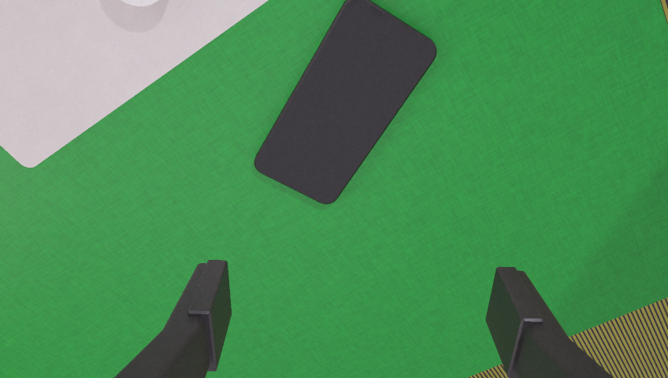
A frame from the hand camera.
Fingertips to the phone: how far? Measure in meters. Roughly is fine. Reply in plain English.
The phone sits 0.23m from the gripper's fingertips.
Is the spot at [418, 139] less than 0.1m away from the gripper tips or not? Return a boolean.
False
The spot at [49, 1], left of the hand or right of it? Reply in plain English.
Measured against the claw, the spot at [49, 1] lies left.
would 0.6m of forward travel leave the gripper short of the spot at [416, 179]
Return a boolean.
False
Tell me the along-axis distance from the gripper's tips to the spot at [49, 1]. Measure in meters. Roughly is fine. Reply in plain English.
Looking down the gripper's axis, the fingertips are behind the spot at [49, 1] by 0.23m.
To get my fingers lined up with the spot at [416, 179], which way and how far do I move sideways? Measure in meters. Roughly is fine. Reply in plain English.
Taken left-right from the claw, the spot at [416, 179] is located 0.06m to the right.
